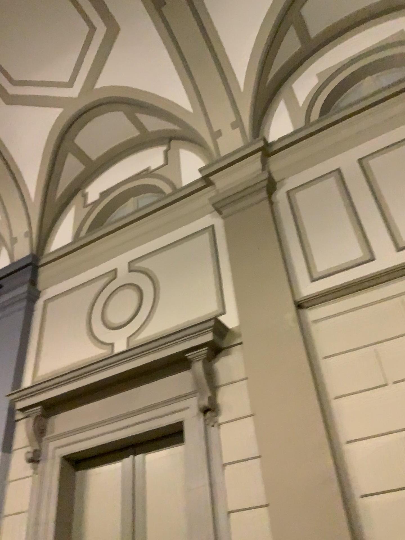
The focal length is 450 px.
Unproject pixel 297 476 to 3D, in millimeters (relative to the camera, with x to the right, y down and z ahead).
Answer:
(700, 1548, 3295)

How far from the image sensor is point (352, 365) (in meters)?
3.62

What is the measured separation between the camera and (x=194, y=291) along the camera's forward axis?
497 centimetres

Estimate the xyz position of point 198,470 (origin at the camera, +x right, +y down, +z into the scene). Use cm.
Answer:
(-3, 185, 405)

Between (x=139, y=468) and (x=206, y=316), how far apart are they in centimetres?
166

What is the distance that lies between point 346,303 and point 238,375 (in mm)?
1152

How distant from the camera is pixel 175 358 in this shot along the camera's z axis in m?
4.54

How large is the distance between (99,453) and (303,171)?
3.74 metres

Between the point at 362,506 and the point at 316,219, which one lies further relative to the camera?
the point at 316,219

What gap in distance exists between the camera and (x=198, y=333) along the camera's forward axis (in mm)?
4281

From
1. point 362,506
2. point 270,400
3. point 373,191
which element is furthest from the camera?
point 373,191

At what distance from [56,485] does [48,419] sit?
693 millimetres

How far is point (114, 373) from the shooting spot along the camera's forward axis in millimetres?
4609

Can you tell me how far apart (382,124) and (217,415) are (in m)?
3.39

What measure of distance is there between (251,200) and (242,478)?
110 inches

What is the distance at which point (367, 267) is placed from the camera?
4.00 meters

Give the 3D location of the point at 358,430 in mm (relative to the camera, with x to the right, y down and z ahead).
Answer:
(1164, 1228, 3346)

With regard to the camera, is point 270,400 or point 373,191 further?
point 373,191

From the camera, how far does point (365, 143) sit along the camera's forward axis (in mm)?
4723

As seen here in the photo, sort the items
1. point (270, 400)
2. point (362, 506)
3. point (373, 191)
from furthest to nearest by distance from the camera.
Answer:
point (373, 191) → point (270, 400) → point (362, 506)

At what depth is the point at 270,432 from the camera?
359cm

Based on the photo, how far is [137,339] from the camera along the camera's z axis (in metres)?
4.97
